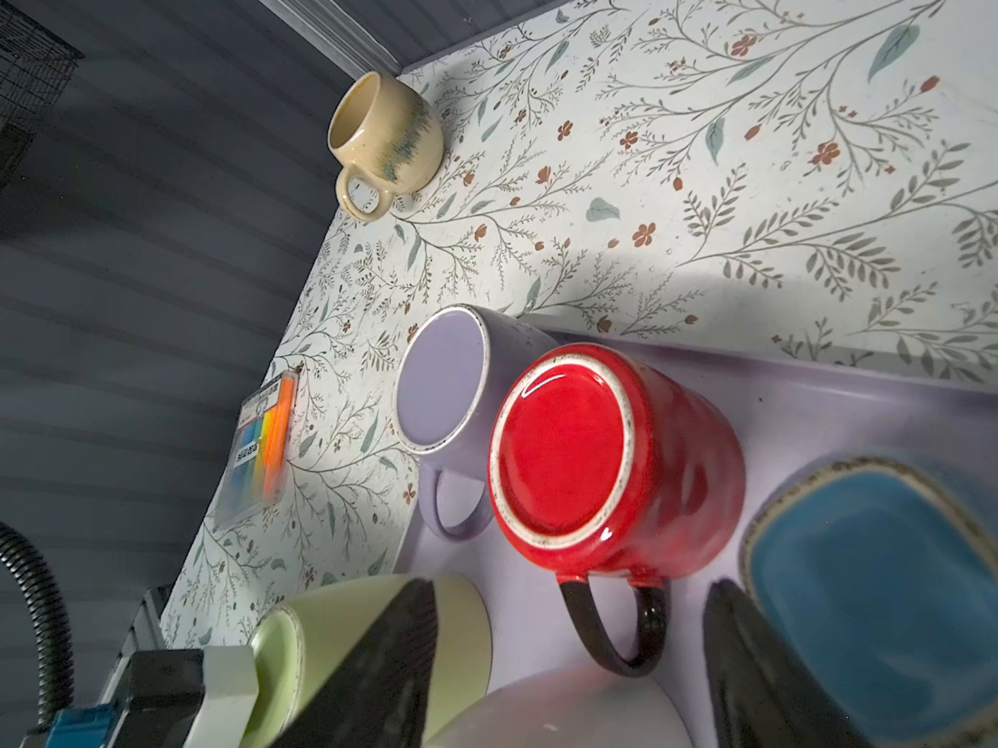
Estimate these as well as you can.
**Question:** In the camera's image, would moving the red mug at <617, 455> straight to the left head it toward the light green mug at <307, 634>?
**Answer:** yes

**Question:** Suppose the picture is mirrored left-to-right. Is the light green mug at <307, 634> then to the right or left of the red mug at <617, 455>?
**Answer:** right

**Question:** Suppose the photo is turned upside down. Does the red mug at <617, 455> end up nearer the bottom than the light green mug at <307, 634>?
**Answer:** yes

